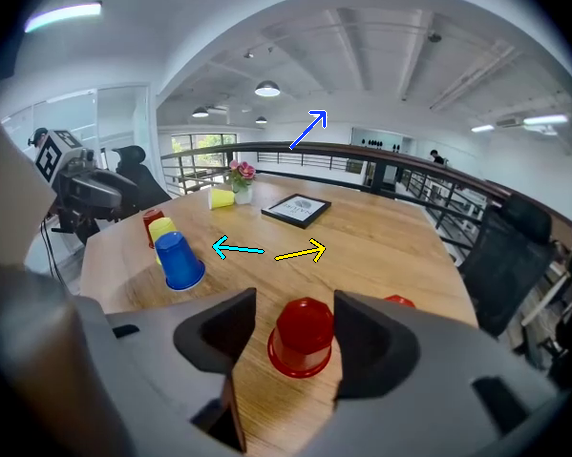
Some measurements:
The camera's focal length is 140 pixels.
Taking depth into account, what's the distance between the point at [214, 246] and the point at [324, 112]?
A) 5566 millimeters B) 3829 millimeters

A)

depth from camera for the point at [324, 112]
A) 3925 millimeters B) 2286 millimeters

A)

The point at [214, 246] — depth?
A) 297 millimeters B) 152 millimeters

A)

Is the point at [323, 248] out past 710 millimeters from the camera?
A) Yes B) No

B)

